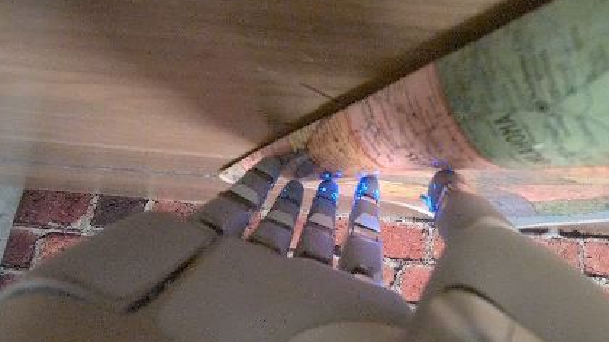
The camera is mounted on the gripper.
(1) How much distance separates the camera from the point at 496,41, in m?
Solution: 0.076 metres
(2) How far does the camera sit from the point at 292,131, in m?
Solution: 0.168 metres
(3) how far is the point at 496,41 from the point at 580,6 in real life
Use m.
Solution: 0.018 metres
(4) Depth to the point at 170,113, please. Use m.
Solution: 0.170 metres
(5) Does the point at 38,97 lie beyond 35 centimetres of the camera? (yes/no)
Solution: no
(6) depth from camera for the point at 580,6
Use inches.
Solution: 2.4 inches
